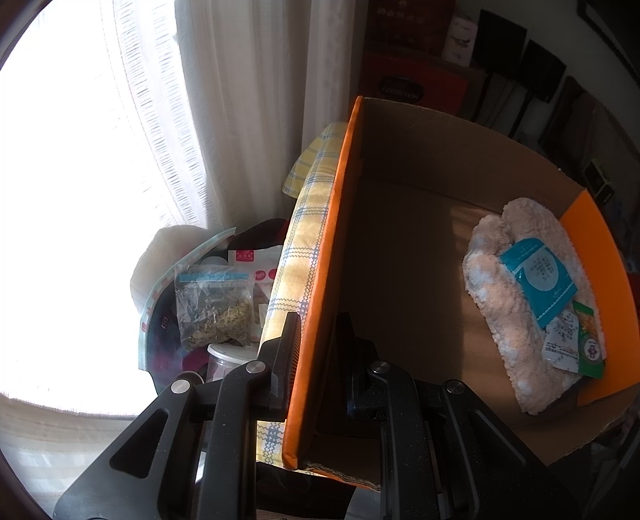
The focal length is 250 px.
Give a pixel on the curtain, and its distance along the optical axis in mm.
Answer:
[240,100], 259 mm

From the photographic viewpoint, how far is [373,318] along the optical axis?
16.6 cm

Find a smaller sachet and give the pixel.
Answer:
(564, 344)

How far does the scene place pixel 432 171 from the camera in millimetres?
218

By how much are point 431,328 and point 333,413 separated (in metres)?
0.093

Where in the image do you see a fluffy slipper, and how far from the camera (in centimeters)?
[504,312], 13.9 centimeters

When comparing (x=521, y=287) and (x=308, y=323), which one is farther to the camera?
(x=521, y=287)

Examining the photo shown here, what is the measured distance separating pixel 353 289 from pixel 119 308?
359 mm

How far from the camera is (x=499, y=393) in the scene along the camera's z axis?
12.8cm

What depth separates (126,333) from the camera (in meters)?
0.303

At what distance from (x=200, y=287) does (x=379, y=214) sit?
282mm

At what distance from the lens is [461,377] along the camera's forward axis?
0.140 meters

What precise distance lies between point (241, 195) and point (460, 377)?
15.80 inches

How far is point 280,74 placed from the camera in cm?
25.9

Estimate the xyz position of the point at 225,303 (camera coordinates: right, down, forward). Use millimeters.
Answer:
(-144, 69, 354)

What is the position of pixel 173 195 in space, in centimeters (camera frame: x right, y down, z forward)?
(-20.0, -8.8, 28.9)

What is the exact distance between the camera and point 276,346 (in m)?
0.088

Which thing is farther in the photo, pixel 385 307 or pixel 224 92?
pixel 224 92

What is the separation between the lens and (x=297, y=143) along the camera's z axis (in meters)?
0.400

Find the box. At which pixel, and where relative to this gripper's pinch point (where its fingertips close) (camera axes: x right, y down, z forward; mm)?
(420,168), offset (104, -125, 89)

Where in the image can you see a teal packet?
[540,280]

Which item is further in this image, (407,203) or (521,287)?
(407,203)
